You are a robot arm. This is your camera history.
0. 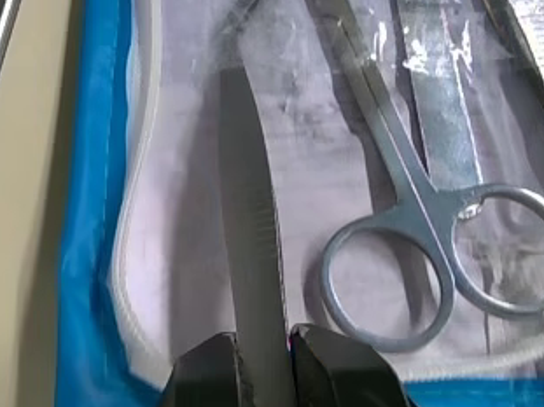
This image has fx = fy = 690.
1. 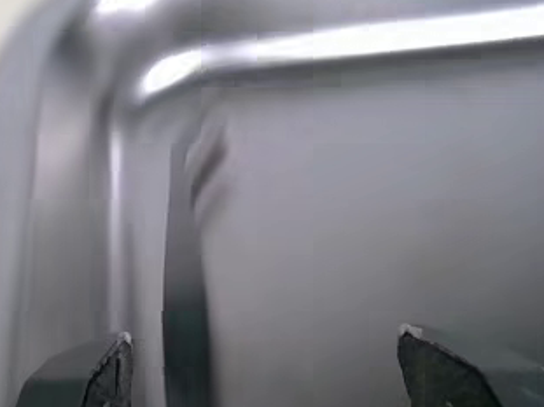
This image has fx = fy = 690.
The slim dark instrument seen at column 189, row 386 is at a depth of 10.9 cm.
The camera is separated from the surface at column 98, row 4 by 15.5 cm.
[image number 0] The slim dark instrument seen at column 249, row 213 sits 12.0 cm from the camera.
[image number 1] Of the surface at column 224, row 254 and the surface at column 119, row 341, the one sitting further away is the surface at column 224, row 254.
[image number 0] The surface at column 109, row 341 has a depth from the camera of 12.3 cm.
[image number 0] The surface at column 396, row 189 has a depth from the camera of 14.5 cm.
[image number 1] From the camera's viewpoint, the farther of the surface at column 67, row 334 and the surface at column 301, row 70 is the surface at column 301, row 70.
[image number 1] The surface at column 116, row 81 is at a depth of 15.4 cm.
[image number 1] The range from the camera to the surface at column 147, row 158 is 14.1 cm.
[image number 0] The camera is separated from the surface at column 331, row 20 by 16.6 cm.
